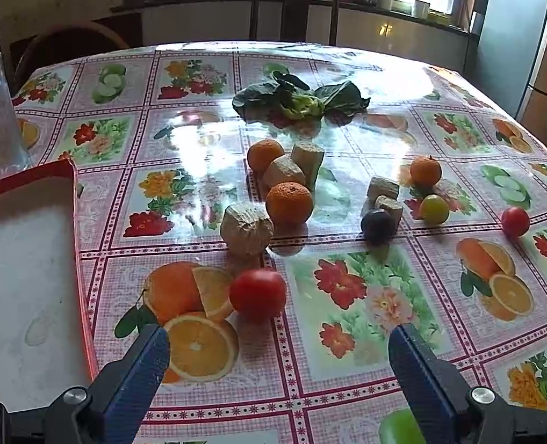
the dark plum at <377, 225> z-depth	9.8 inches
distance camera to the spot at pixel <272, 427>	5.9 inches
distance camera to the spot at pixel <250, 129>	15.0 inches
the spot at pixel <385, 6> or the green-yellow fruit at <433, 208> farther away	the spot at pixel <385, 6>
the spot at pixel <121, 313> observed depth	7.7 inches
